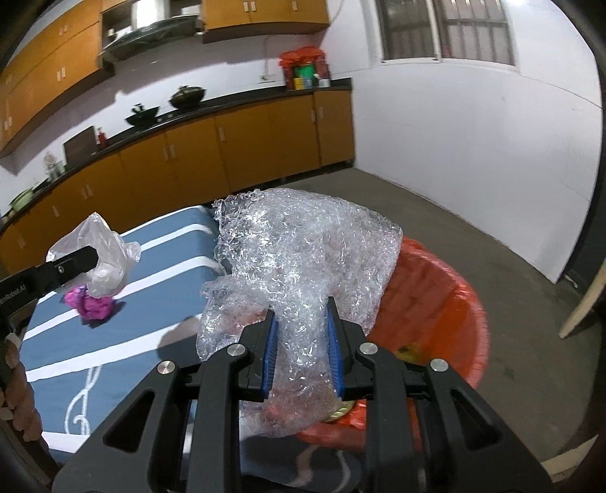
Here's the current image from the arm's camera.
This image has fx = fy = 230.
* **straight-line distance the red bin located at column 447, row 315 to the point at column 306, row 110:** 182.3 cm
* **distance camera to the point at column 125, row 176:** 128.9 cm
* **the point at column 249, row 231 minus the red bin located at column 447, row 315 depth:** -12.3 cm
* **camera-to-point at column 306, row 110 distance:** 163.9 cm
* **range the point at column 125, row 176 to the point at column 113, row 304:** 154.5 cm
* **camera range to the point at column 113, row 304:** 27.9 cm
